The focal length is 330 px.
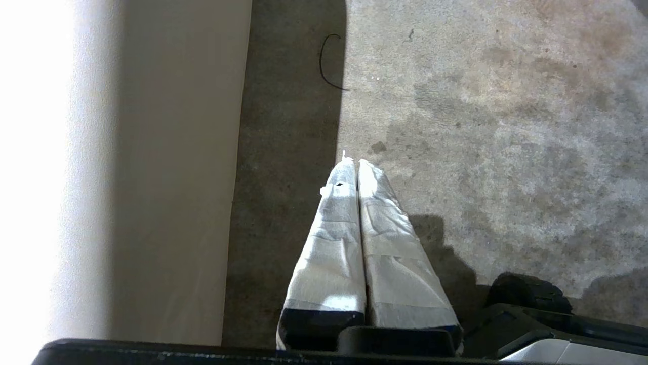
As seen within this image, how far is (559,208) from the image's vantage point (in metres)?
0.564

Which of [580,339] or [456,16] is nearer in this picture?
[580,339]

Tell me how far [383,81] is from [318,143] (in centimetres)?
15.0

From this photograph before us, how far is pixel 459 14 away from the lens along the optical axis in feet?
1.776

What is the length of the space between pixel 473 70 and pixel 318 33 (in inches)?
10.49

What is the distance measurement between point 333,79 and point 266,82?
0.112 meters

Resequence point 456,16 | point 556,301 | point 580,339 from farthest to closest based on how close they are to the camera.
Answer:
1. point 456,16
2. point 556,301
3. point 580,339

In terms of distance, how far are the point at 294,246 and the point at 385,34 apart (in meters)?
0.387

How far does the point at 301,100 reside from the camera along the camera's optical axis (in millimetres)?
549

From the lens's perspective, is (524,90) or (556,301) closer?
(556,301)

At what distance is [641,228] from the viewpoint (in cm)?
56.7

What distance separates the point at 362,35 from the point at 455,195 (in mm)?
312

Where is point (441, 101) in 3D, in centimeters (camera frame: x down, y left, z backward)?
(-14.8, -19.7, -55.1)

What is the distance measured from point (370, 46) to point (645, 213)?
555 mm

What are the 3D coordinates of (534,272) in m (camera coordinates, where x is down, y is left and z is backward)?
(0.146, -0.371, -0.573)

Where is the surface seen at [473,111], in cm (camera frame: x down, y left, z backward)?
(-13.0, -25.3, -55.2)

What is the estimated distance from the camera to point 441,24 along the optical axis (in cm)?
54.2

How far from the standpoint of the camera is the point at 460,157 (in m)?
0.557

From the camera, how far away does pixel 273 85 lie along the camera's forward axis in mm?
547

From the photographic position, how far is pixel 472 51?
1.789 ft

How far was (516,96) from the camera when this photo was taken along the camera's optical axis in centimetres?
55.1

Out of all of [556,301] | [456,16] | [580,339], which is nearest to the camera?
[580,339]
